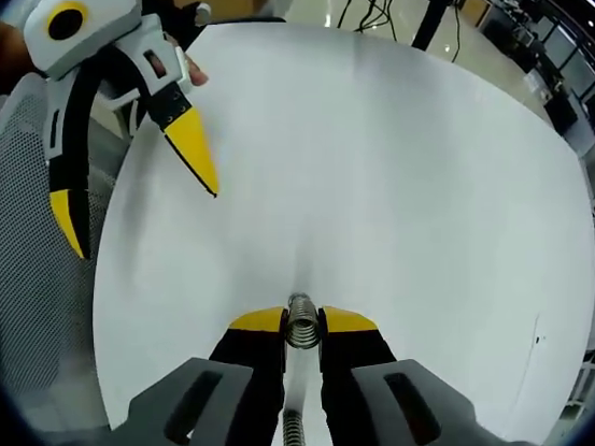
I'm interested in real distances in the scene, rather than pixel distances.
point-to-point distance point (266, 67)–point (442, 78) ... 28cm.
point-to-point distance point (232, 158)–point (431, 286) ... 22cm.
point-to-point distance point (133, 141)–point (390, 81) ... 33cm.
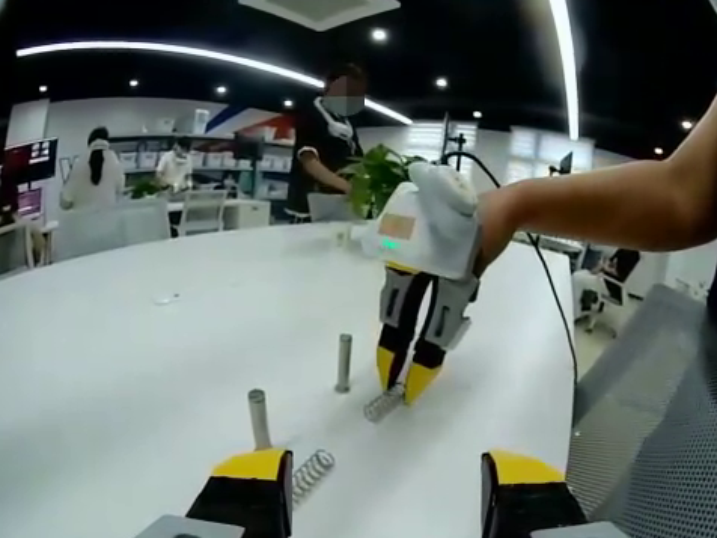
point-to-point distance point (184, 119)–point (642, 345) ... 560cm.
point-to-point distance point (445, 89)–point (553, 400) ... 494cm.
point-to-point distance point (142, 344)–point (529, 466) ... 41cm.
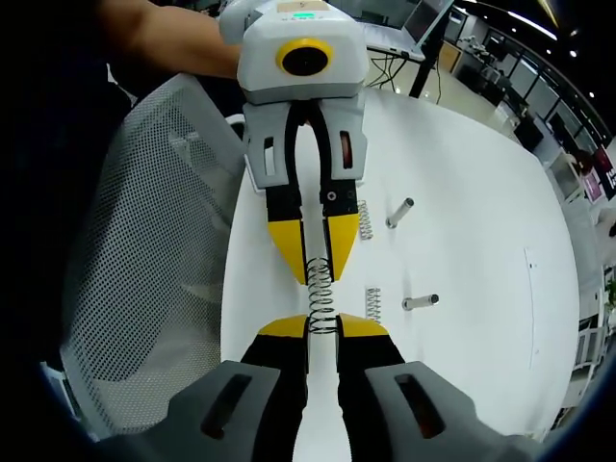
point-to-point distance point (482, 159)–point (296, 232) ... 53cm.
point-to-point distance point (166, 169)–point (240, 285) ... 16cm.
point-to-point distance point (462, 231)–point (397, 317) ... 18cm.
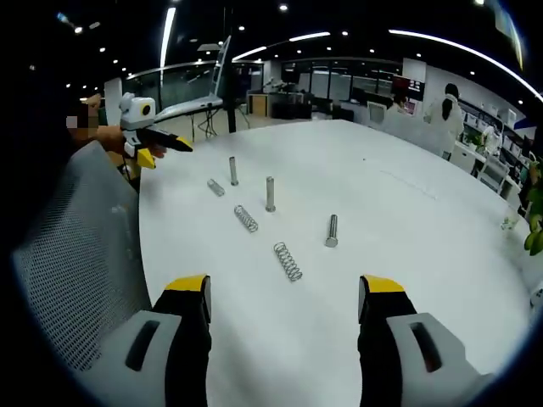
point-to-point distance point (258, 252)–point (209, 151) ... 43cm.
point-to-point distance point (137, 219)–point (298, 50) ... 589cm.
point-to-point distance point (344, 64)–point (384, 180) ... 479cm.
